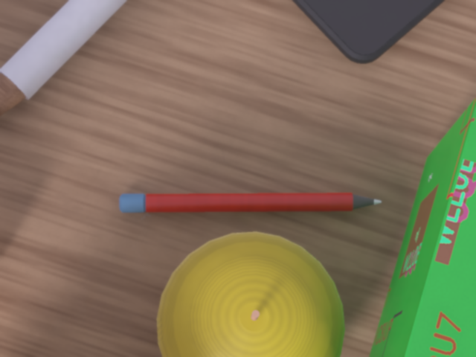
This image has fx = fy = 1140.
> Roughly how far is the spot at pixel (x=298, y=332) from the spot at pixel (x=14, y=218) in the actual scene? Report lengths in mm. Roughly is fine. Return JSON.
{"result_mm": 138}
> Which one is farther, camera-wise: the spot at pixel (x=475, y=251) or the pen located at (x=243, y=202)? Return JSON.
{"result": "pen located at (x=243, y=202)"}
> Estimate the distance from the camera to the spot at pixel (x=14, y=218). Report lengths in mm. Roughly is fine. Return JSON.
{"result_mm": 469}
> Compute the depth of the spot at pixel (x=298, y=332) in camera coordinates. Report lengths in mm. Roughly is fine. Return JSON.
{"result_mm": 400}
